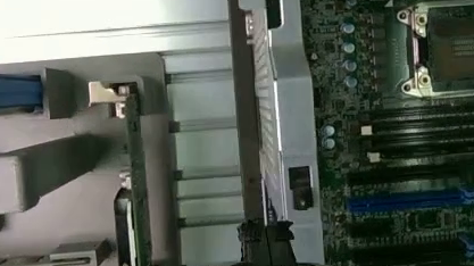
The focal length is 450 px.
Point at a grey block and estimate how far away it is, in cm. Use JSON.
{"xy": [9, 181], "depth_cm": 22.0}
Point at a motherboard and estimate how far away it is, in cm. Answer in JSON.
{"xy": [454, 44], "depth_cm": 34.6}
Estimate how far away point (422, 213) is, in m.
0.35
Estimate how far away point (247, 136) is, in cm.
35.0
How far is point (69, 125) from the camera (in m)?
0.36
